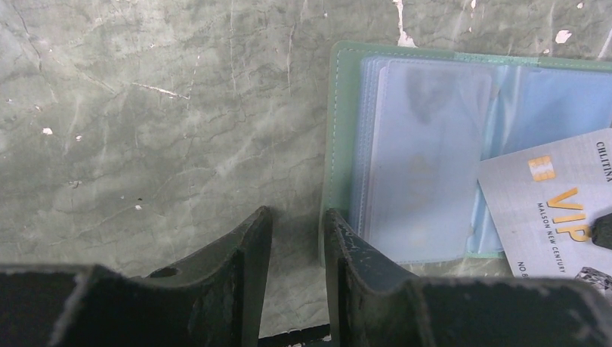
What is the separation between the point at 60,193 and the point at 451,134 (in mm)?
170

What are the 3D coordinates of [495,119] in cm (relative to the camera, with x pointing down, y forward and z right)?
(-2.5, 15.0, 8.8)

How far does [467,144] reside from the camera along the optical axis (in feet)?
0.486

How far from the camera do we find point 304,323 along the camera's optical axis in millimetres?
172

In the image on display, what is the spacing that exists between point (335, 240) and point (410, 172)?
6.0cm

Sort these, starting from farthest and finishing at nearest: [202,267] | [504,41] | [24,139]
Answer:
1. [504,41]
2. [24,139]
3. [202,267]

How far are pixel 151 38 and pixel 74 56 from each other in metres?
0.029

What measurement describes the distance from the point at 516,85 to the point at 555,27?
39 mm

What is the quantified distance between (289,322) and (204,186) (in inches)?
3.33

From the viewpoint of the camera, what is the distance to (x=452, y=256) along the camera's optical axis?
16.2 cm

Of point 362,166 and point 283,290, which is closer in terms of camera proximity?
point 362,166

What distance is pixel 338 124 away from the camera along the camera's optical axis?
0.148 m

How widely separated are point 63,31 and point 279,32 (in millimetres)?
81

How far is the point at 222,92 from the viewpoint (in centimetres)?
13.7

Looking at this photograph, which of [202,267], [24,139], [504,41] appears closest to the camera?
[202,267]

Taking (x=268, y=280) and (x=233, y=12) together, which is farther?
(x=268, y=280)

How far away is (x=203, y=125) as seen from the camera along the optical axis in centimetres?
13.9

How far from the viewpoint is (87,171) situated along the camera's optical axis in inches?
5.32

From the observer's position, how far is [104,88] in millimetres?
129

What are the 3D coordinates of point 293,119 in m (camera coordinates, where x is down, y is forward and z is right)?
(-0.024, 0.144, -0.005)

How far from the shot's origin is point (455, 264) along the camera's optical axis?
0.586 feet

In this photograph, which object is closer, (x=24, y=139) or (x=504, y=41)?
(x=24, y=139)

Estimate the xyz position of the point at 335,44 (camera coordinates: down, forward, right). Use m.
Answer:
(-0.055, 0.140, 0.013)
